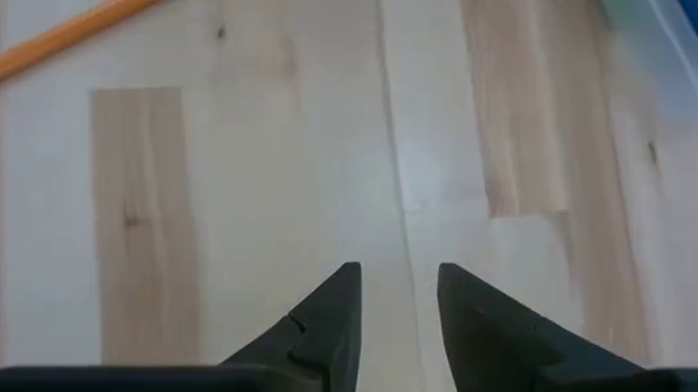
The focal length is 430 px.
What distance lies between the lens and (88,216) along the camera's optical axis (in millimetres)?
178

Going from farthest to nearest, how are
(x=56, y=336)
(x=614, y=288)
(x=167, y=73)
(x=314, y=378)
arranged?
(x=614, y=288) → (x=167, y=73) → (x=56, y=336) → (x=314, y=378)

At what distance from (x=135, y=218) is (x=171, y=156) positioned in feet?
0.10

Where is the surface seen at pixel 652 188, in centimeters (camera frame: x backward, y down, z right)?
(-22.5, -0.4, 16.6)

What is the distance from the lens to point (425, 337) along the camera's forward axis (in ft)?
0.64

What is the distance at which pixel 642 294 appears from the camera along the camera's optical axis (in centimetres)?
21.6

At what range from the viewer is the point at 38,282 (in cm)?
17.2

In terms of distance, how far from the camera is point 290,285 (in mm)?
187

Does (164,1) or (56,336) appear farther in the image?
(164,1)

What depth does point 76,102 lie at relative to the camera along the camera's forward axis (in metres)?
0.18

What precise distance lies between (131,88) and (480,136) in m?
0.16

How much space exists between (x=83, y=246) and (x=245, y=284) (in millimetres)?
67

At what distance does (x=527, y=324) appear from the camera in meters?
0.07

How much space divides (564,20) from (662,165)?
3.79 inches

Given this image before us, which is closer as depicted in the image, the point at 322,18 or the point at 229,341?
the point at 229,341

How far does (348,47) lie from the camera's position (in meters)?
0.21

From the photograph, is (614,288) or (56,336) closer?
(56,336)

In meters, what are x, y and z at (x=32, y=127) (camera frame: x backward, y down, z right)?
(-0.179, -0.028, -0.132)

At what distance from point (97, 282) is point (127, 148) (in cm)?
5.7

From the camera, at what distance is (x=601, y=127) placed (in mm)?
225

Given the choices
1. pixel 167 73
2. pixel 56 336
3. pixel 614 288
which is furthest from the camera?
pixel 614 288

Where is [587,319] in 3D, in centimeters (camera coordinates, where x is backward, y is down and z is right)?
(-20.9, 6.2, 12.1)

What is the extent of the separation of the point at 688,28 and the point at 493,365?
0.24 metres
